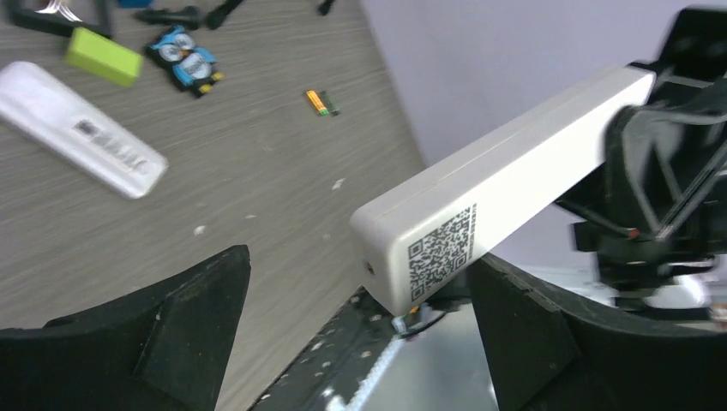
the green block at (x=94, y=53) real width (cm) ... 3.3
